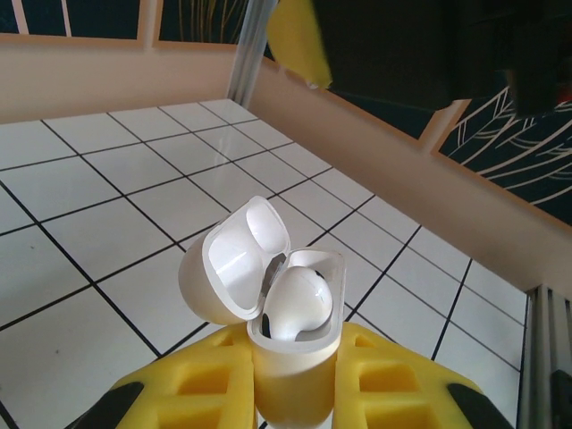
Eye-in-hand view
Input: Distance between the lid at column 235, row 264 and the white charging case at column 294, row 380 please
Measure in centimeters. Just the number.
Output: 3.0
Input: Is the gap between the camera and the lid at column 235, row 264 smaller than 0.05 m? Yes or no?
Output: no
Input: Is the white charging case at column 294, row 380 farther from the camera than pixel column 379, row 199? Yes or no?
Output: no
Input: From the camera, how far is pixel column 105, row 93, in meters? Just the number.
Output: 0.577
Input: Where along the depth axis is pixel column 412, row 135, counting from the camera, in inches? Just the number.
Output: 26.1
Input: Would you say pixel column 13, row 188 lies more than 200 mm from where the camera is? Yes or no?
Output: yes
